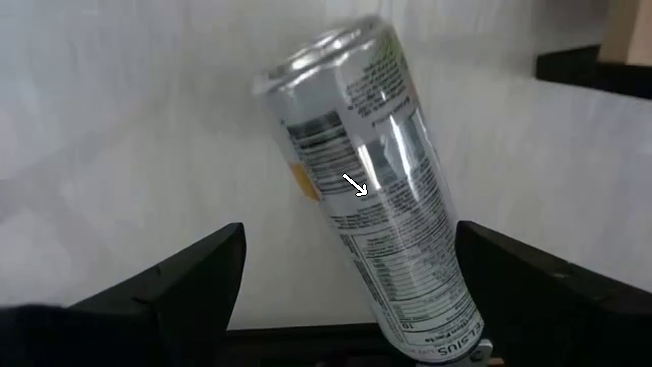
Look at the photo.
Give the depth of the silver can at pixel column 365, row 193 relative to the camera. 12.4 centimeters.
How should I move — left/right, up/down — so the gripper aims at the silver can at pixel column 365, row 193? Right: 0.5 centimeters, up: 0.8 centimeters.
